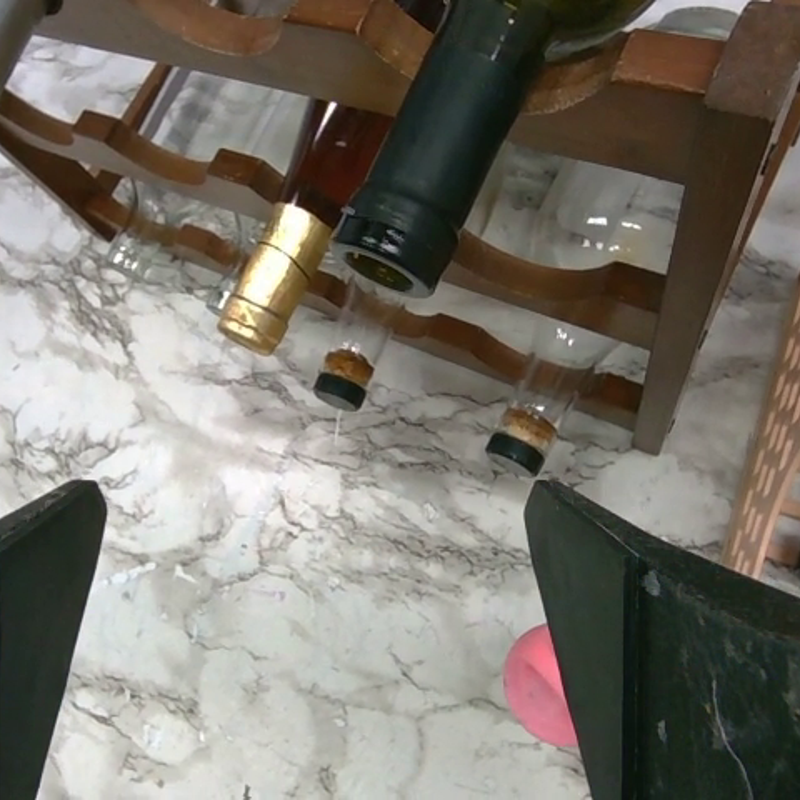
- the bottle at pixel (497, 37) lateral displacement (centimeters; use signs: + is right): +4.3
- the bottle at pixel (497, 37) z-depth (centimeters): 17.5
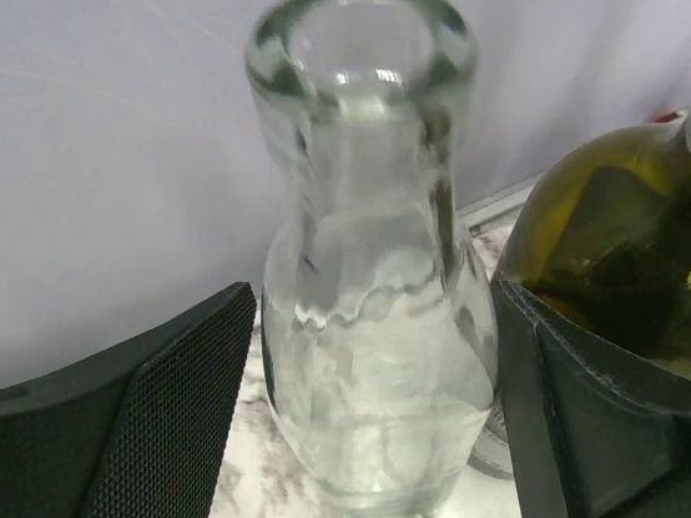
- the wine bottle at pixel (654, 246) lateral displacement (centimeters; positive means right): +6.1
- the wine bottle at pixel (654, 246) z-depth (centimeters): 11.2
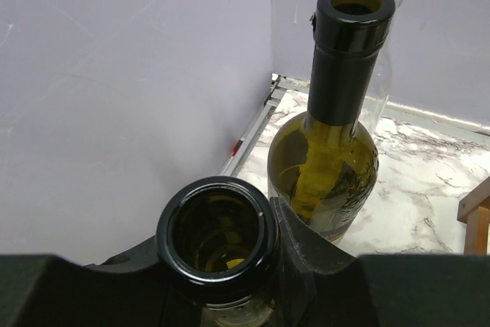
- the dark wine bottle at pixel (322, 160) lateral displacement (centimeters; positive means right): +4.6
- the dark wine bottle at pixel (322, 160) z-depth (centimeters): 17.1
